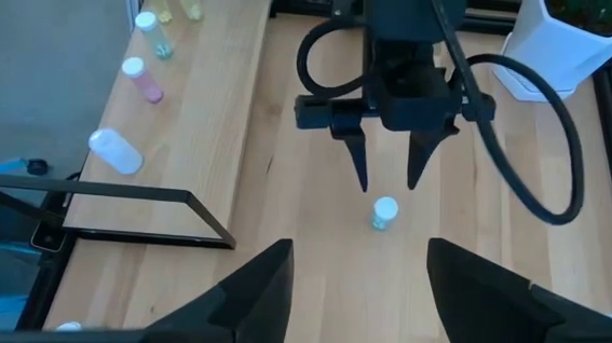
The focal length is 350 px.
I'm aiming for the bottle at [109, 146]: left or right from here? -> left
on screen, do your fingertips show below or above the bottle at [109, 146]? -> below
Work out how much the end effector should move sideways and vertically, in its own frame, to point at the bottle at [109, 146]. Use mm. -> 254 left, then 33 down
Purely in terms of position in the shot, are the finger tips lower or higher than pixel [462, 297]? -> higher
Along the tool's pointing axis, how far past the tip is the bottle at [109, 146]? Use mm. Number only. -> 283
